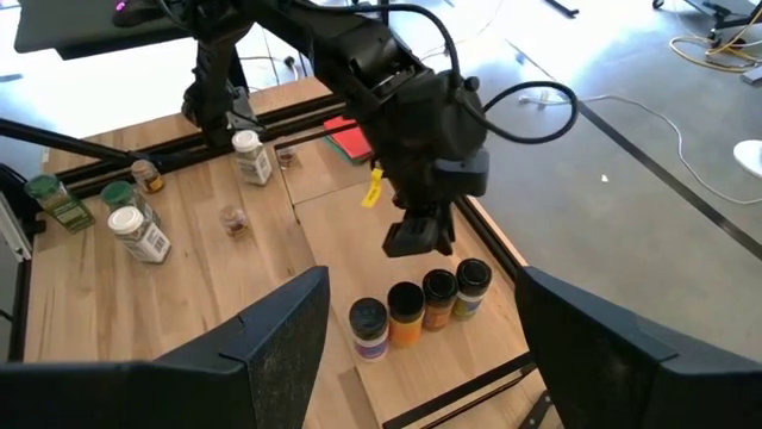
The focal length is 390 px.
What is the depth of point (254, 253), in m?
0.672
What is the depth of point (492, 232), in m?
0.682
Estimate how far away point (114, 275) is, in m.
0.643
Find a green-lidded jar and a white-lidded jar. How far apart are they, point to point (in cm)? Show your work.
Green-lidded jar: at (62, 204), depth ≈ 65.6 cm
White-lidded jar: at (138, 232), depth ≈ 59.0 cm
Offset in the image plane ≈ 18.1 cm
Depth offset = 65.6 - 59.0 = 6.6 cm
Total distance = √(offset in the image plane² + depth offset²) = √(18.1² + 6.6²) = 19.3 cm
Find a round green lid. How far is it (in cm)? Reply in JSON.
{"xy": [43, 184], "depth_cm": 63.2}
